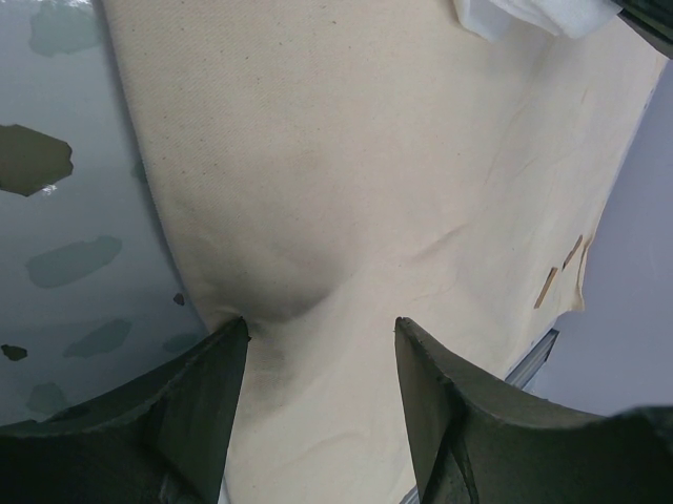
Tell me if the tool tip is pointed at the beige cloth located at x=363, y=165 with no more than 1.9 centimeters of miss. Answer: No
Please estimate how far the beige cloth lies ahead of the gripper tips along its pointing axis. Answer: Approximately 5.5 centimeters
